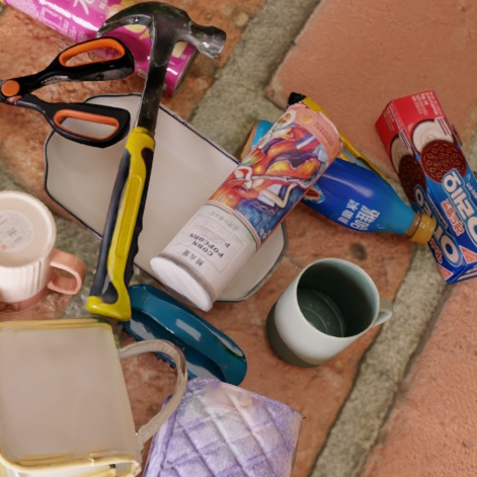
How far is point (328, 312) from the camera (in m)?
0.864
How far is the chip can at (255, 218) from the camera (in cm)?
88.3
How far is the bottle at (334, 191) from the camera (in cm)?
97.7
